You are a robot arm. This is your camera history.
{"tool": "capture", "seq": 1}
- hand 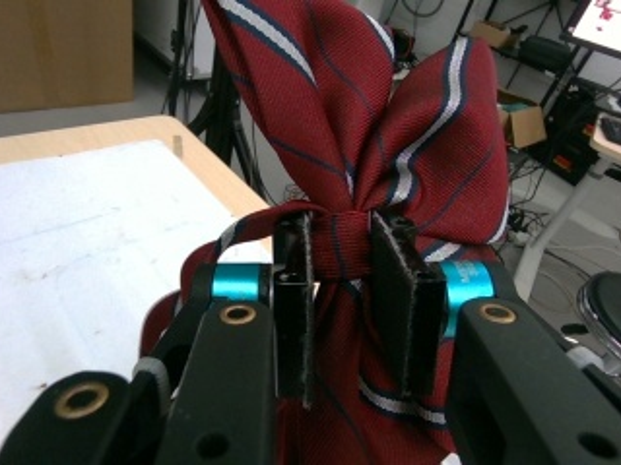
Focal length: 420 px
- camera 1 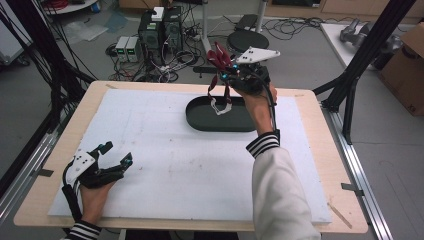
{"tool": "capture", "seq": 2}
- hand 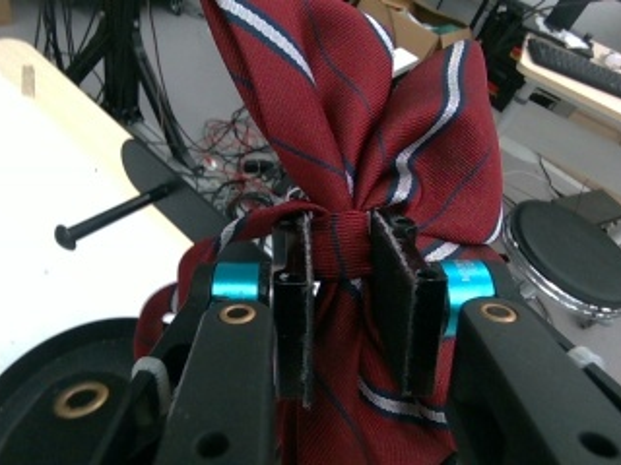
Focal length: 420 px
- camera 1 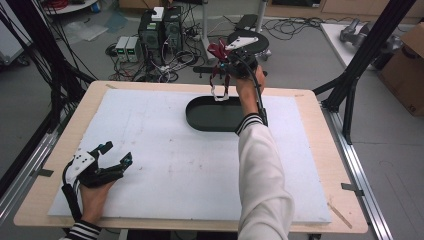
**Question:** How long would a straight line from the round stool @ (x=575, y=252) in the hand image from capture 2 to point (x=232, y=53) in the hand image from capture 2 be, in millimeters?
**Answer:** The Euclidean distance from the round stool @ (x=575, y=252) in the hand image from capture 2 to point (x=232, y=53) in the hand image from capture 2 measures 1055 mm.

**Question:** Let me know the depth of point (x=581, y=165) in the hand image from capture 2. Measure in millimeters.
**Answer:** Judging by eye, point (x=581, y=165) in the hand image from capture 2 is 1564 mm from the camera.

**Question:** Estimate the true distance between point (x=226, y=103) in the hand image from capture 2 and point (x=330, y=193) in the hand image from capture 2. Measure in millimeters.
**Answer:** The distance separating point (x=226, y=103) in the hand image from capture 2 and point (x=330, y=193) in the hand image from capture 2 is roughly 1797 mm.

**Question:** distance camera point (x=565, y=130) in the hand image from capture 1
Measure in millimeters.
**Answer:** Judging by eye, point (x=565, y=130) in the hand image from capture 1 is 2401 mm from the camera.

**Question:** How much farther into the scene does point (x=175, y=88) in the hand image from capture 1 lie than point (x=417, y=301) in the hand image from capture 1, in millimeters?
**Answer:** Point (x=175, y=88) in the hand image from capture 1 sits deeper in the scene than point (x=417, y=301) in the hand image from capture 1, by 1146 mm.

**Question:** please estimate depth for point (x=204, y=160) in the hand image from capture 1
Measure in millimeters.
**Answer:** Looking through the camera, point (x=204, y=160) in the hand image from capture 1 is about 626 mm away.

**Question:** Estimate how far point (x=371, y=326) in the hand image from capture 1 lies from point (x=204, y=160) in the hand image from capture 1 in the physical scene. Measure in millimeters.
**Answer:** The actual distance between point (x=204, y=160) in the hand image from capture 1 and point (x=371, y=326) in the hand image from capture 1 is close to 567 mm.

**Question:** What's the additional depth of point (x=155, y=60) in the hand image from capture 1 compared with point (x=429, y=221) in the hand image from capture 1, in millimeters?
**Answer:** Relative to point (x=429, y=221) in the hand image from capture 1, point (x=155, y=60) in the hand image from capture 1 is further back by 2119 mm.

